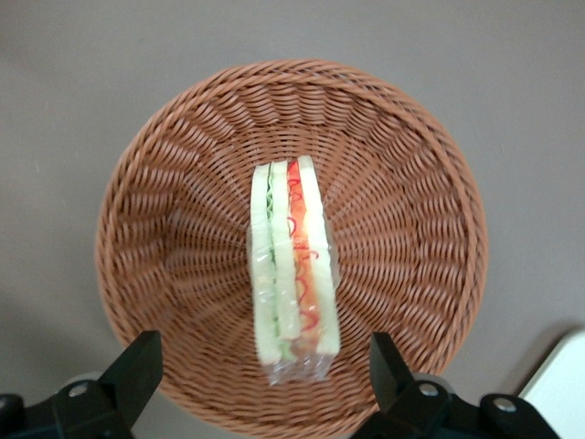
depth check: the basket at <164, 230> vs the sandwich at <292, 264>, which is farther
basket
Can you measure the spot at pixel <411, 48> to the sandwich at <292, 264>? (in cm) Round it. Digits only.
21
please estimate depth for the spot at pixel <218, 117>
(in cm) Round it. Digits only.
27
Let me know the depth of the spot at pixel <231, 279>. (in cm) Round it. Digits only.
31
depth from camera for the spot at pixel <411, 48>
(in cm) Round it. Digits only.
30
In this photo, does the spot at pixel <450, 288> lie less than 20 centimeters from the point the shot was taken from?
No.
